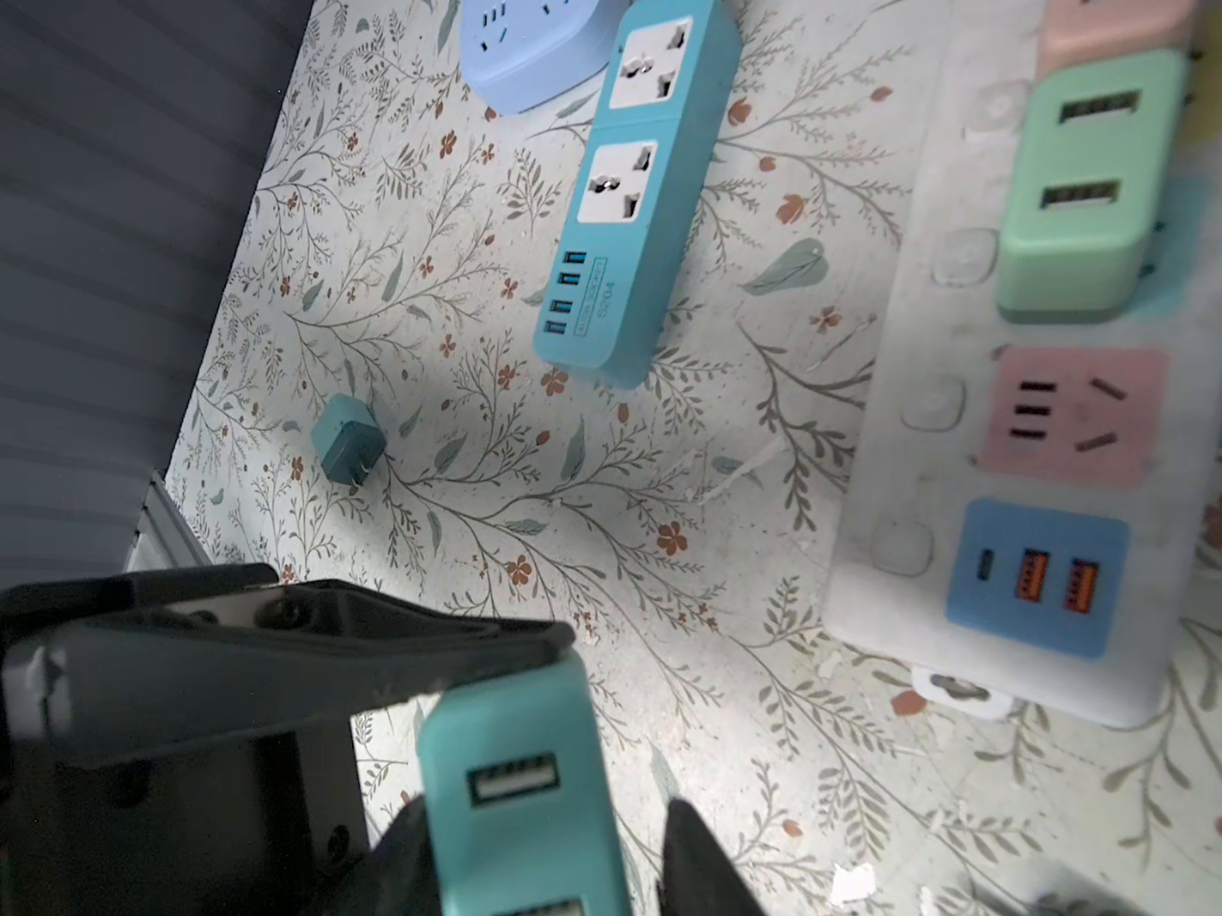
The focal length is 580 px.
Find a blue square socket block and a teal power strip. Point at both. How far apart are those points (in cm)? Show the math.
Blue square socket block: pixel (523, 831), depth ≈ 7.9 cm
Teal power strip: pixel (672, 73), depth ≈ 24.9 cm
Difference in the image plane ≈ 22.2 cm
Depth difference = 24.9 - 7.9 = 17.0 cm
Distance = √(difference in the image plane² + depth difference²) = √(22.2² + 17.0²) = 28.0 cm
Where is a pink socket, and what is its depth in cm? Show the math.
Location: (1079, 398)
Opposite edges: (1065, 480), (1081, 347)
Apparent span = √((1081 - 1065)² + (480 - 347)²) = 134 px
Physical span ≈ 3.4 cm
Depth = focal length × physical span / apparent span = 580 × 3.4 / 134 = 14.7 cm
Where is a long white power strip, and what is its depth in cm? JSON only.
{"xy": [1010, 570], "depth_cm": 15.9}
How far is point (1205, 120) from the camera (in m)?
0.15
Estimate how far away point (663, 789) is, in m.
0.24
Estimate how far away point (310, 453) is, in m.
0.45
